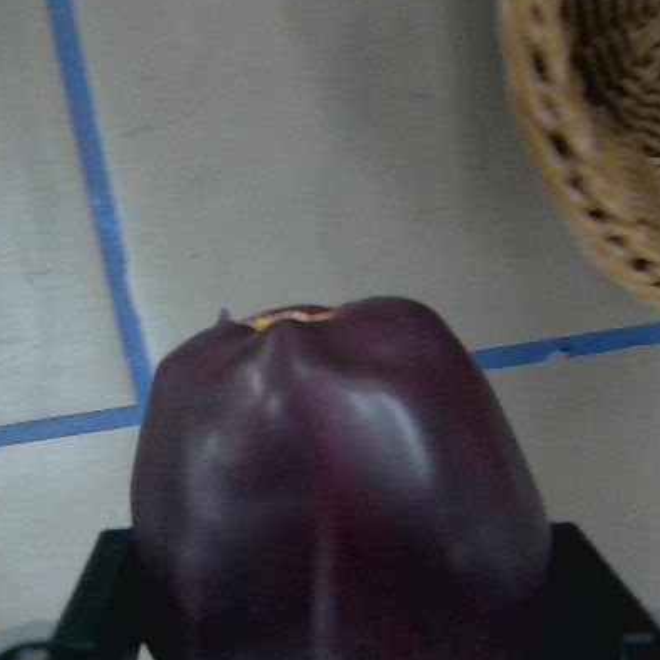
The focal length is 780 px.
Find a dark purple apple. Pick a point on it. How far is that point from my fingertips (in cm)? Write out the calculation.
Where the fingertips would meet: pixel (335, 555), depth: about 16.0 cm
Dark purple apple: pixel (339, 518), depth: about 13.2 cm
Forward = object depth - fingertip depth = 13.2 - 16.0 = -2.8 cm
Right of the fingertips: about -0.1 cm
Down from the fingertips: about -1.6 cm
Distance = sqrt(forward^2 + right^2 + down^2) = sqrt((-2.8)^2 + (-0.1)^2 + (-1.6)^2) = 3.2 cm
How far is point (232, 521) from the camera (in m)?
0.14
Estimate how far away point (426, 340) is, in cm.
14.4
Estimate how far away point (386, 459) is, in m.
0.13
